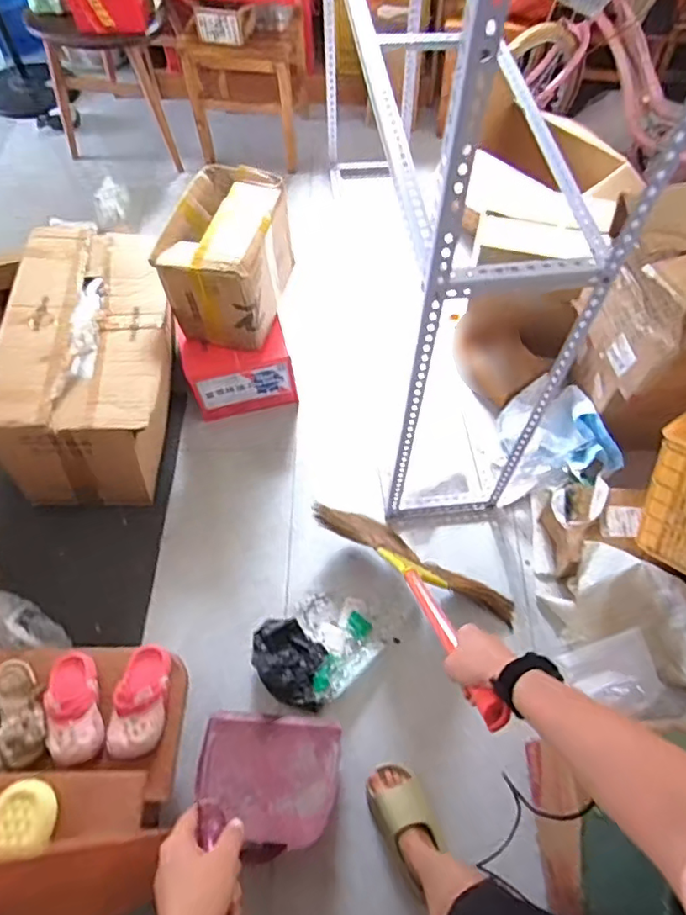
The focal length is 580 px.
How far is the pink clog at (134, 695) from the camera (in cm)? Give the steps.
Edges: (150, 644), (130, 760)
Physical span ≈ 22.9 cm
Span in pixels = √((150 - 130)² + (760 - 644)²) = 118 px
Distance from the camera = focal length · physical span / span in pixels = 580 · 22.9 / 118 = 112.6 cm
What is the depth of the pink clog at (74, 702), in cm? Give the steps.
Edges: (69, 651), (79, 765)
Physical span ≈ 22.1 cm
Span in pixels = √((79 - 69)² + (765 - 651)²) = 114 px
Distance from the camera = focal length · physical span / span in pixels = 580 · 22.1 / 114 = 112.4 cm
